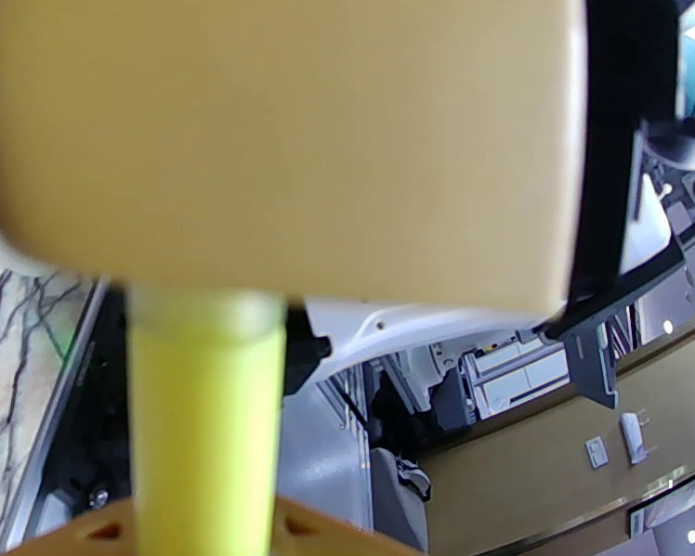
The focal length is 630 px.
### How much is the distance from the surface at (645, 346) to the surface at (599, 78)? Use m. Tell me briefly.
3.732 m or so.

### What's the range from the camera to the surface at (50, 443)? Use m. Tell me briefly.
About 0.326 m from the camera.

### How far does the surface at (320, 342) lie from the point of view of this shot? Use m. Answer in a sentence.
I'd estimate 0.356 m.

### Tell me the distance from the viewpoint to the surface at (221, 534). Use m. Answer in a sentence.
It's roughly 0.056 m from the lens.

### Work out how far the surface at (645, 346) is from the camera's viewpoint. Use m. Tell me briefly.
About 3.333 m from the camera.

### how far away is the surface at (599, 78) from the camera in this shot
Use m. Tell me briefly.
About 0.086 m from the camera.

